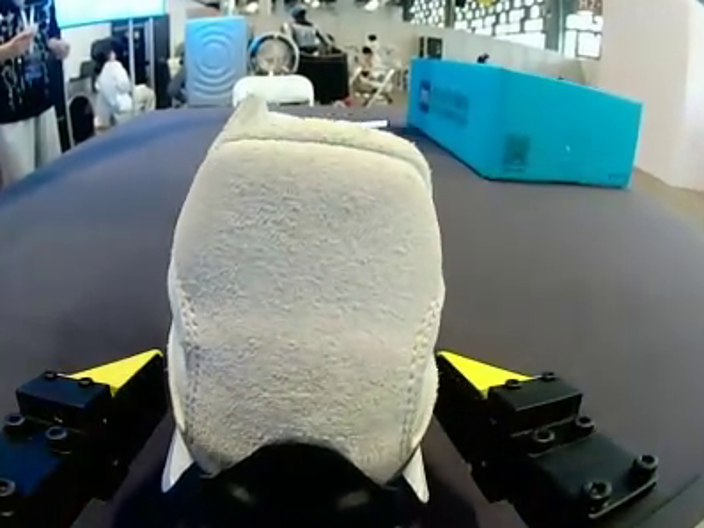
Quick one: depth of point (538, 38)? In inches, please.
196.1 inches
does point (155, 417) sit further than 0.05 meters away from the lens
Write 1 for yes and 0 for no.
1
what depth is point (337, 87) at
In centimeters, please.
259.3 centimeters
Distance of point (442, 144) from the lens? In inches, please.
22.1 inches
